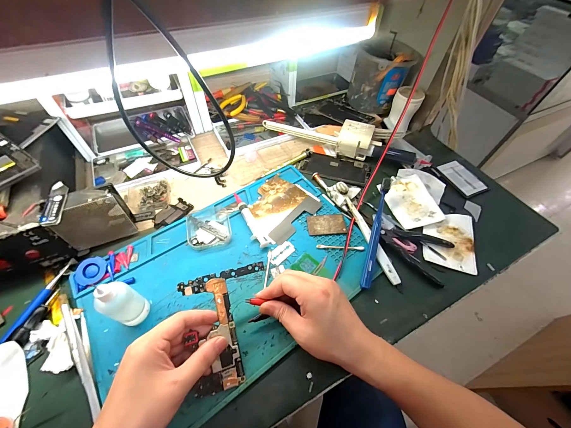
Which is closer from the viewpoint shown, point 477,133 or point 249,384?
point 249,384

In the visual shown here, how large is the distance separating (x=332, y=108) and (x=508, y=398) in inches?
44.82

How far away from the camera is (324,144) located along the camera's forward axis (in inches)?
20.72

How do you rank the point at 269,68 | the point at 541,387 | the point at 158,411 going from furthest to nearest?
the point at 541,387
the point at 269,68
the point at 158,411

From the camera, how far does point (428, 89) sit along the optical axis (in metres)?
0.507

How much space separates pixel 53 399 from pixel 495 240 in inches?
25.21

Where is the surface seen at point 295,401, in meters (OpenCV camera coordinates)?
(0.011, 0.203, 0.271)

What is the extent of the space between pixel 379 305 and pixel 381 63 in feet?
1.442

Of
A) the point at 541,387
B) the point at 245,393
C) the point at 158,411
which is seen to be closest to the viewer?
the point at 158,411

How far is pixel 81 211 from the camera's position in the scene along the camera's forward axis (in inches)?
12.18

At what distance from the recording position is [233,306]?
32.2 centimetres

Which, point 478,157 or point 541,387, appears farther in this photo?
point 478,157

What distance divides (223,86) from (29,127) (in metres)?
0.361

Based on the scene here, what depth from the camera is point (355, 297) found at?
33.6cm

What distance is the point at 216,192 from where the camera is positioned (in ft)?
1.455

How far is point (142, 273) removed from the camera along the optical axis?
34.5 centimetres

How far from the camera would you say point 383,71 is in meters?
0.493

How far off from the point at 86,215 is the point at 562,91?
136.5cm

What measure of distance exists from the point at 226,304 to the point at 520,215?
500mm

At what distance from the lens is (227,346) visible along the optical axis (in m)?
0.277

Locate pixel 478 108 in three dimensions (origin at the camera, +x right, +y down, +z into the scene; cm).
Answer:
(77.7, -42.5, 100.3)

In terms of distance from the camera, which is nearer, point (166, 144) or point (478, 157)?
point (166, 144)

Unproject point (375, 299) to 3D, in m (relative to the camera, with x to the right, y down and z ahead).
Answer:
(0.121, 0.116, 0.337)
